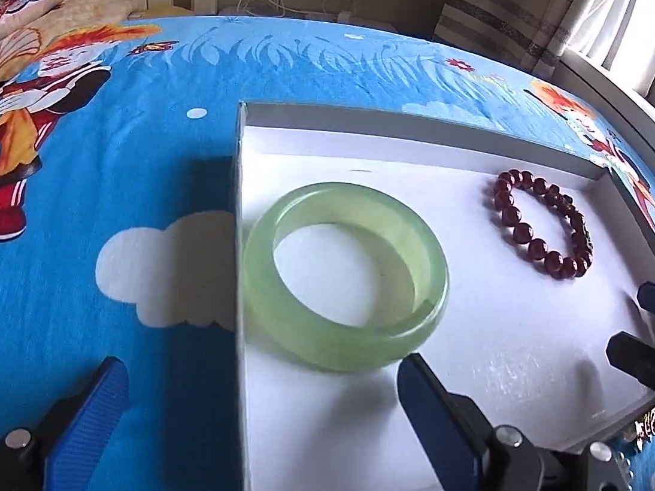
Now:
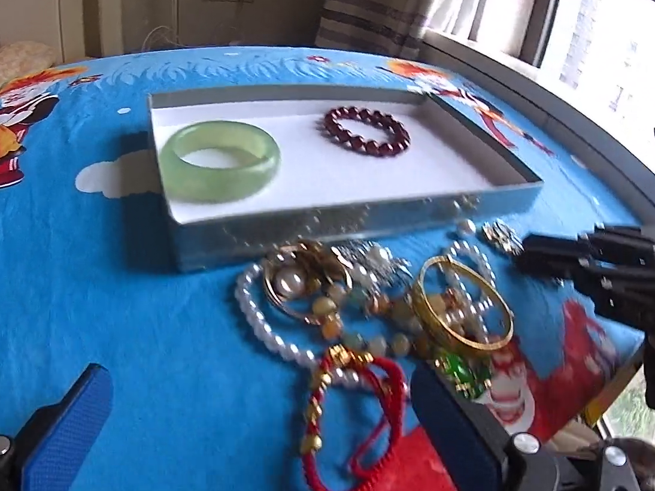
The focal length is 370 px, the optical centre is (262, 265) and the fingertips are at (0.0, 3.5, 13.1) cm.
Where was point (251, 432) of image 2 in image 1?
out of view
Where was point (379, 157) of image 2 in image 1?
[557, 279]
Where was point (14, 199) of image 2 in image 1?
[5, 274]
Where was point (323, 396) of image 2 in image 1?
out of view
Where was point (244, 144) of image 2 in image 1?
[387, 231]
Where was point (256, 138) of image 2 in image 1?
[413, 234]
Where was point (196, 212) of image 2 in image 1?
[290, 397]
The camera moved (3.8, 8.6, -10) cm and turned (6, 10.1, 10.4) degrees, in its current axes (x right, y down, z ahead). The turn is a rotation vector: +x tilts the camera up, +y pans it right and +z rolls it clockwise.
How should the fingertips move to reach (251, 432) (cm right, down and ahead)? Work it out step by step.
In image 1: out of view, so can't triangulate
Estimated depth ~ 13.0 cm
Right of the camera ~ -0.4 cm
Down from the camera ~ 6.3 cm
Offset = (right, down, depth) - fingertips = (-0.4, 6.3, 13.0) - (0.0, 3.5, 13.1) = (-0.4, 2.8, -0.1) cm
Between the fingers? no
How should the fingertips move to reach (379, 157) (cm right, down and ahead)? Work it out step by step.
In image 1: (557, 279)
Lens distortion: significant, but it mostly cancels in the depth
Without the rotation = (557, 279) rotated by (-6, -10.1, -10.4) degrees = (465, 272)
Shift in y = 272 - 157 = 115 px
Pixels from centre = 272 - 265 = 7 px
Depth = (focal length * move down - pixels from centre * move ahead) / shift = (370 * 8.6 - 7 * (-10)) / 115 = (3182 - (-70)) / 115 = 3252 / 115 = 28.3 cm
Right of the camera ~ 9.6 cm
Down from the camera ~ -8.8 cm
Offset = (right, down, depth) - fingertips = (9.6, -8.8, 28.3) - (0.0, 3.5, 13.1) = (9.6, -12.3, 15.2) cm
Between the fingers? no
